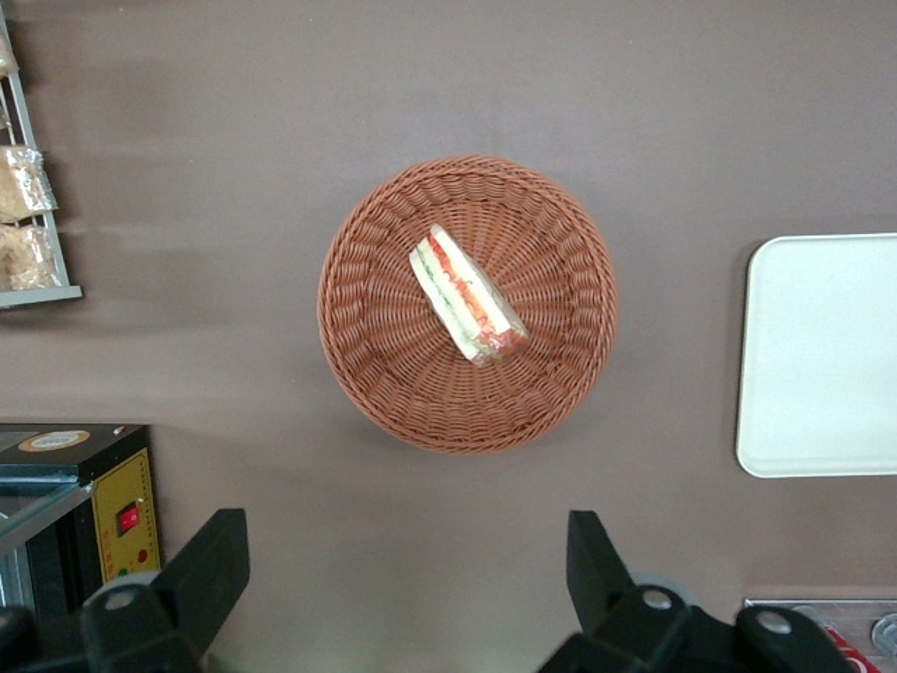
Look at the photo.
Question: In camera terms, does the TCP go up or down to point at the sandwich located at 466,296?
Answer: up

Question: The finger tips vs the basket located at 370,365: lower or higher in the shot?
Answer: lower

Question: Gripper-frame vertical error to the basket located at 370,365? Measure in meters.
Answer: 0.039 down

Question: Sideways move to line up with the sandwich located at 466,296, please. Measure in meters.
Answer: 0.026 to the right

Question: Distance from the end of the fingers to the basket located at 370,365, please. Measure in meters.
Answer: 0.422

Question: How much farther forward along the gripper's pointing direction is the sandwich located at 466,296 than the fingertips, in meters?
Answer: 0.328

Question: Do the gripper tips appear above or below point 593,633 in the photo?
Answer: above

